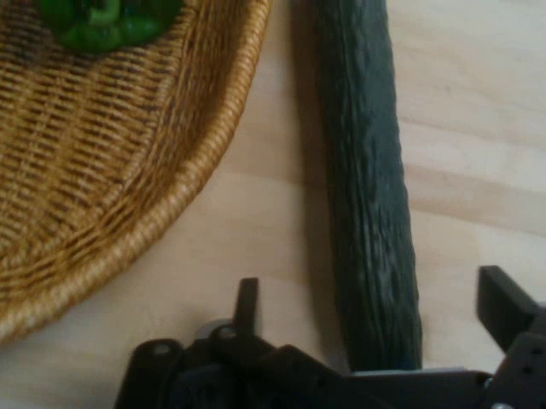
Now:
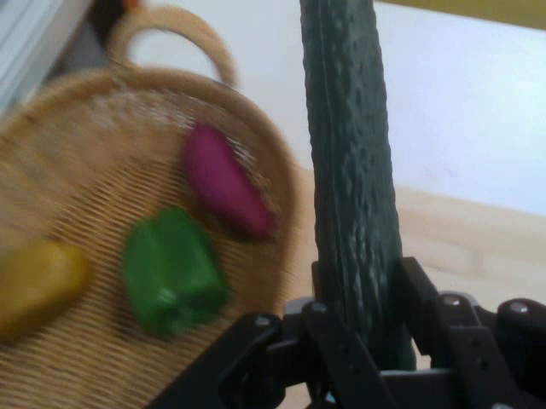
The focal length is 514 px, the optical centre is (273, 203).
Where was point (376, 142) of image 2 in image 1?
moved
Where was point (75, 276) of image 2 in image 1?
out of view
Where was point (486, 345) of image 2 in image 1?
on the gripper
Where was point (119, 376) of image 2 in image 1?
[20, 115]
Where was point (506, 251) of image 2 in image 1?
out of view
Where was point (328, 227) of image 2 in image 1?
moved
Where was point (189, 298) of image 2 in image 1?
out of view
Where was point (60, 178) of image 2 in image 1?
out of view
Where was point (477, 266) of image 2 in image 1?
out of view
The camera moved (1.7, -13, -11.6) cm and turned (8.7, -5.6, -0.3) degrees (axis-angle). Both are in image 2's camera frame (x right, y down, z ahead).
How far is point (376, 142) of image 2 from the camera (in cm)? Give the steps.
Match in image 1: it moved, so can't triangulate
Depth by eye ≈ 17.7 cm
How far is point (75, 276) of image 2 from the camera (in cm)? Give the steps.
Match in image 1: out of view, so can't triangulate
Depth by eye ≈ 38.4 cm
